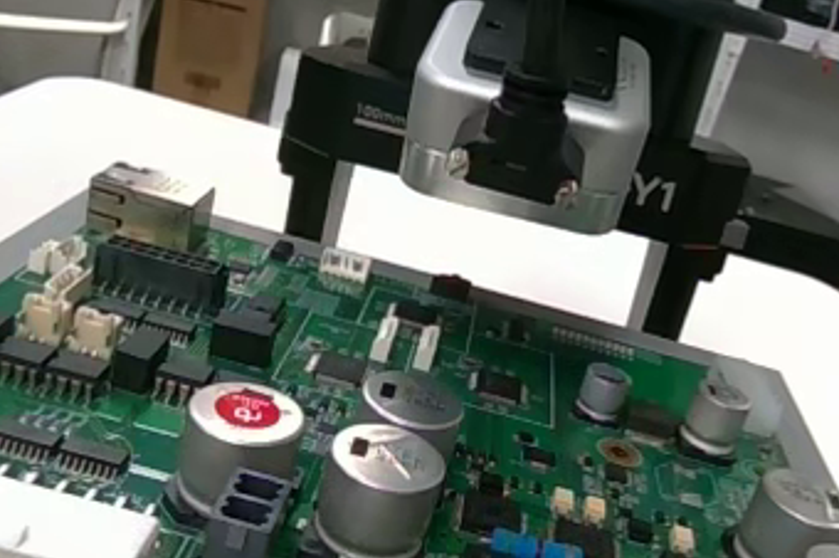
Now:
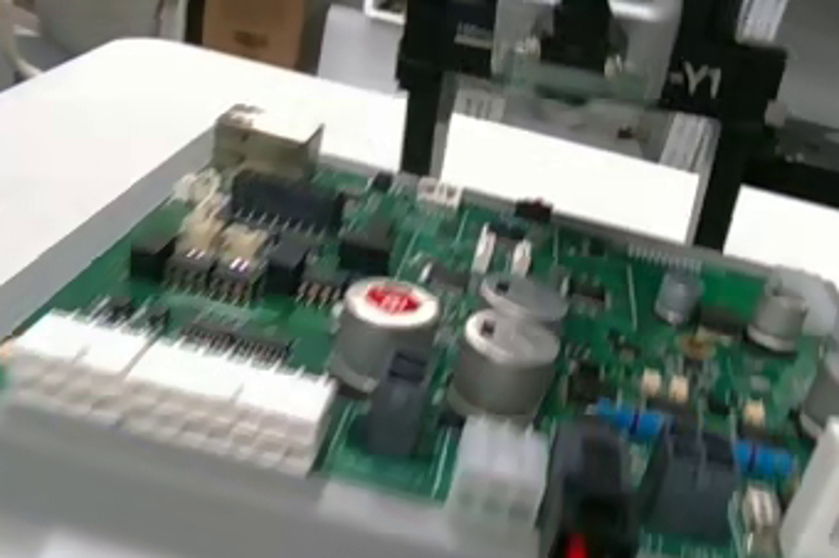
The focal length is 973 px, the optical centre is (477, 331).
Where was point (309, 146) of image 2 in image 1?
[197, 210]
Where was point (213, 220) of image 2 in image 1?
[63, 299]
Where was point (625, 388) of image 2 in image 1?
[532, 510]
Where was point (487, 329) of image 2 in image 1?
[358, 448]
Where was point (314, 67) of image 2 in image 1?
[266, 112]
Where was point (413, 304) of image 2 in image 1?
[270, 417]
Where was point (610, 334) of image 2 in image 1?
[521, 439]
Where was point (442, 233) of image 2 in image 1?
[341, 313]
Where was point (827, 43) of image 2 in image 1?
[778, 99]
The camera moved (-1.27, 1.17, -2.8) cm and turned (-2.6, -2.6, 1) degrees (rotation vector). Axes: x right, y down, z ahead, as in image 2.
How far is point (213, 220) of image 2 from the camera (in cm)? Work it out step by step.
Match in image 1: (63, 299)
Lens distortion: small
With the camera's turn undone = (63, 299) rotated by (2.6, 2.6, -1) degrees = (112, 262)
Shift in x = 112 - 213 = -101 px
Pixels from centre = 112 - 477 = -365 px
Depth = (focal length * move right - pixels from centre * move ahead) / shift = (973 * (-1.27) - (-365) * (-2.8)) / (-101) = (-1235.71 - 1022) / (-101) = -2257.71 / (-101) = 22.4 cm
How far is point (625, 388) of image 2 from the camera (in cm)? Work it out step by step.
Match in image 1: (532, 510)
Lens distortion: small
With the camera's turn undone = (532, 510) rotated by (2.6, 2.6, -1) degrees = (579, 464)
Shift in y = 464 - 388 = 76 px
Pixels from centre = 464 - 331 = 133 px
Depth = (focal length * move down - pixels from centre * move ahead) / shift = (973 * 1.17 - 133 * (-2.8)) / 76 = (1138.41 - (-372.4)) / 76 = 1510.81 / 76 = 19.9 cm
